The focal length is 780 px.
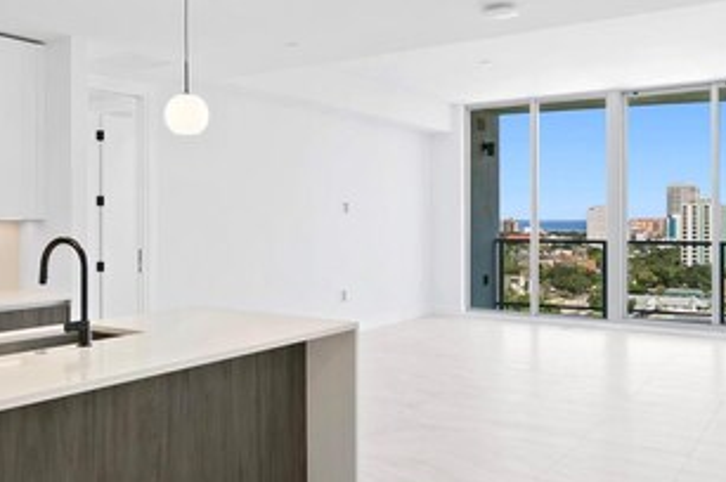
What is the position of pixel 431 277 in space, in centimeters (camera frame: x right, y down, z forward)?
(88, 47, 1037)

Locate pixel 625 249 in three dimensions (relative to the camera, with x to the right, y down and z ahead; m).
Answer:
(2.98, 0.09, 9.16)

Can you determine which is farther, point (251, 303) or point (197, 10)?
point (251, 303)

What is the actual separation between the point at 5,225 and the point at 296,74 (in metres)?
3.01

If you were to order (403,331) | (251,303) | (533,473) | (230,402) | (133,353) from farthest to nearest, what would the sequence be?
(403,331) → (251,303) → (533,473) → (230,402) → (133,353)

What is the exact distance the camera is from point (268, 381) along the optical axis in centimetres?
338

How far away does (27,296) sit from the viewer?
450 centimetres

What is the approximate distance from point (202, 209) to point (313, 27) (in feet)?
7.86

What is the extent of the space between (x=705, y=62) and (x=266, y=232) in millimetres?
4395

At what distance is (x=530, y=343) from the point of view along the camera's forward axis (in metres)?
7.95

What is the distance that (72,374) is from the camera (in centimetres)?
226

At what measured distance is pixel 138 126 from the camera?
5.95 meters

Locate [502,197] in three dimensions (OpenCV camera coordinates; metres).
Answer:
(1.76, -0.57, 10.09)

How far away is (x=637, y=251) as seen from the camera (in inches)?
359

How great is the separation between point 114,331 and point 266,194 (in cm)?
428

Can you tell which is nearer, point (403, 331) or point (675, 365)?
point (675, 365)

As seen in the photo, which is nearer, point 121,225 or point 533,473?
point 533,473

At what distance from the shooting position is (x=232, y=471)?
3166mm

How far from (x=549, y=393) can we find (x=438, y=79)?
3.78 metres

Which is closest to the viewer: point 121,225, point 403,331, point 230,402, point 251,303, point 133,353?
point 133,353

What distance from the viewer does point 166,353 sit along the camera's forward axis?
8.58 feet

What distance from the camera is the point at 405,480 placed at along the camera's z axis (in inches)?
151

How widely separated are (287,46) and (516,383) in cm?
304
